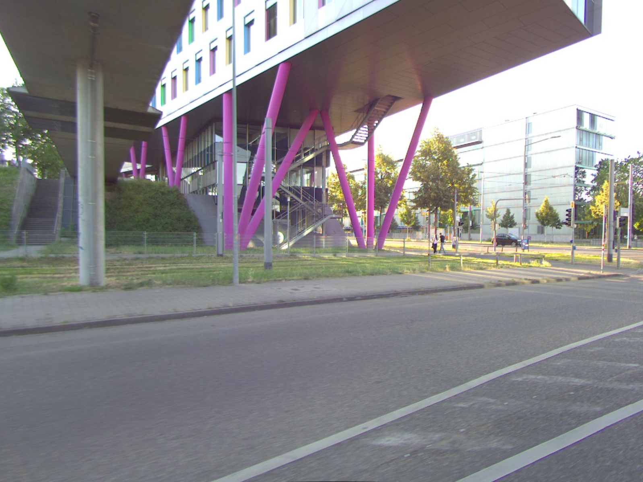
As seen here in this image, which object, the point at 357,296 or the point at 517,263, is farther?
the point at 517,263

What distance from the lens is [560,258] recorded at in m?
26.5

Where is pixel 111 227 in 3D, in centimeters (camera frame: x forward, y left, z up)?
(3150, 1631, 101)

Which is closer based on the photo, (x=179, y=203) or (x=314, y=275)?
(x=314, y=275)

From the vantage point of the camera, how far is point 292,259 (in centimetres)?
2343

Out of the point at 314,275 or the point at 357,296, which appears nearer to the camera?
the point at 357,296

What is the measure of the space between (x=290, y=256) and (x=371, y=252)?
692cm

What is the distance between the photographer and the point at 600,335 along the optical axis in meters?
6.21

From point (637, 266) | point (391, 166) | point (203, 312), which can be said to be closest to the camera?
point (203, 312)

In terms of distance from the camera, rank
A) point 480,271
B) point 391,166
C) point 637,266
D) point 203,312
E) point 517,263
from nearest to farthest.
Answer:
point 203,312
point 480,271
point 517,263
point 637,266
point 391,166

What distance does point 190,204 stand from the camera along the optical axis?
37.4 metres

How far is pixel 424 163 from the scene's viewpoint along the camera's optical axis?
4744cm

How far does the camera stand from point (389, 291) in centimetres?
1135

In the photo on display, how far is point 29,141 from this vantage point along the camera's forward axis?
155 ft

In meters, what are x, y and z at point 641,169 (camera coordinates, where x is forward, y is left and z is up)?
(68.96, -57.62, 12.43)

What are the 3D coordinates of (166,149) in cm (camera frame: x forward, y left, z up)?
(4057, 1554, 887)

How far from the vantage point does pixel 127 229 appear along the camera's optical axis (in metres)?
31.7

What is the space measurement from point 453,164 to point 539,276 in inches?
1136

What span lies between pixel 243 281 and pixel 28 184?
3446 centimetres

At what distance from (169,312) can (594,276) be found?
17.3 m

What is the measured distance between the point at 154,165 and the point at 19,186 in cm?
3607

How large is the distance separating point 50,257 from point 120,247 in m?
6.72

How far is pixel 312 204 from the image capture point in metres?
41.0
